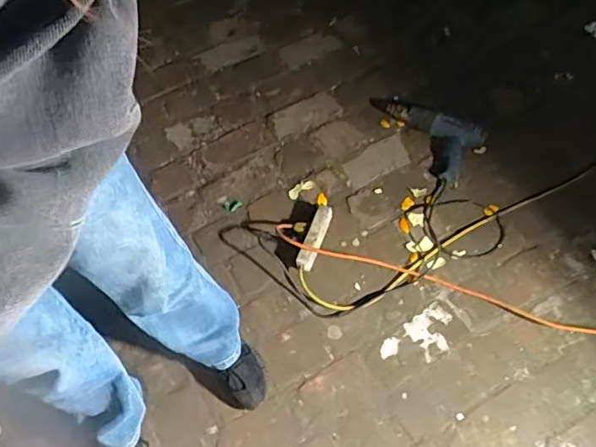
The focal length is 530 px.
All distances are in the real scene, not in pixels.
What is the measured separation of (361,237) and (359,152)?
24.8 centimetres

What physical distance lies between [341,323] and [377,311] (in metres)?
0.088

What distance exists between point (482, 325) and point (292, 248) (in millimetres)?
462

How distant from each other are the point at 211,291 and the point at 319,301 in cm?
30.9

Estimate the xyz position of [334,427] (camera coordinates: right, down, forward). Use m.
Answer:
(0.079, 0.437, 1.141)

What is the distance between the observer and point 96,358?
2.905 feet

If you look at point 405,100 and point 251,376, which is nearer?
point 251,376

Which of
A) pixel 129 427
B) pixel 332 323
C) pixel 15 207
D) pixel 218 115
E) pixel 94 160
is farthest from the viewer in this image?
pixel 218 115

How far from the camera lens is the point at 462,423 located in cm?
112.0

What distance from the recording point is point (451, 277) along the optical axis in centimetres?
129.9

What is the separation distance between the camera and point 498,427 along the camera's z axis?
1114mm

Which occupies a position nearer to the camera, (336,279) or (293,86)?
(336,279)

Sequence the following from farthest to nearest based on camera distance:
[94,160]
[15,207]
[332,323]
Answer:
[332,323]
[94,160]
[15,207]

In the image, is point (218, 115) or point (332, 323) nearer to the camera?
point (332, 323)

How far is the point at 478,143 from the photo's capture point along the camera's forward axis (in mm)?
1271

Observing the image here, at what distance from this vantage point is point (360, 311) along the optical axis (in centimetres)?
125.1

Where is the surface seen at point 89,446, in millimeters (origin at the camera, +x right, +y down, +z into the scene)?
(-429, 459, 1088)

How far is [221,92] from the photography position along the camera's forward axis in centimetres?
156.9

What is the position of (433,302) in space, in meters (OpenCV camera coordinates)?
(0.310, 0.182, 1.223)

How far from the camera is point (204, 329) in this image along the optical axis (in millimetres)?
1097

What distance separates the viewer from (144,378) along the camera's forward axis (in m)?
1.179

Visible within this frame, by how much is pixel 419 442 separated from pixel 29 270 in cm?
102.5

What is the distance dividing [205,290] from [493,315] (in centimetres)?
65.7
